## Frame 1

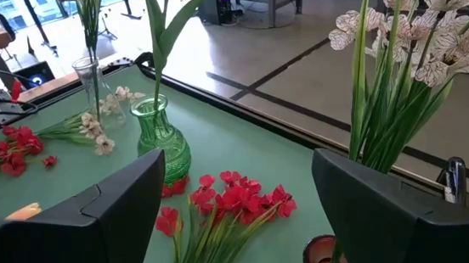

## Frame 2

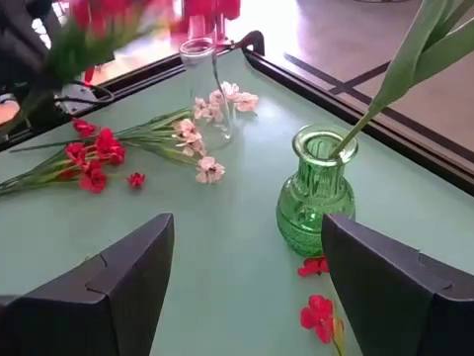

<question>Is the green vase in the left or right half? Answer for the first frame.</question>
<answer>left</answer>
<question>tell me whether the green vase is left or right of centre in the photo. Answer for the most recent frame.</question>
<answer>right</answer>
